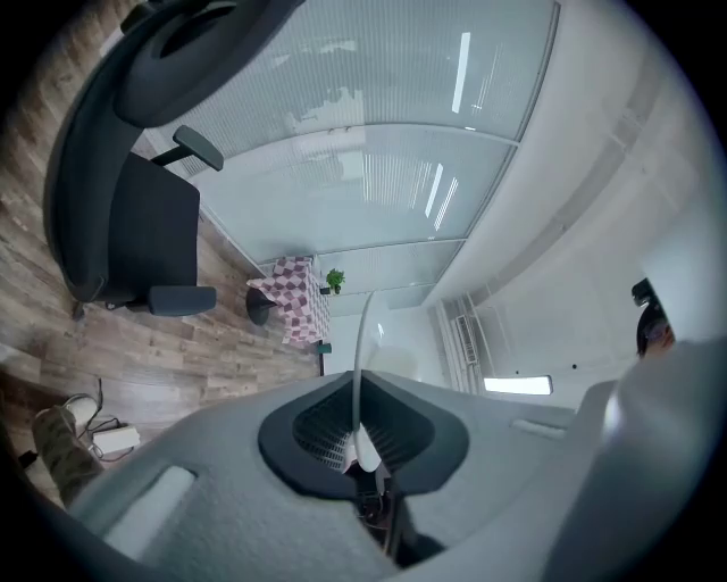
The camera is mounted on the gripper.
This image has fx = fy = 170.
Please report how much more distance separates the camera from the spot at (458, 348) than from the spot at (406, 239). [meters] 1.20 m.
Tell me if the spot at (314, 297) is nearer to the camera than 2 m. Yes.
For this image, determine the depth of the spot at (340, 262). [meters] 1.87 m.
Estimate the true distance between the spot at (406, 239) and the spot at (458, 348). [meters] 2.43 m.
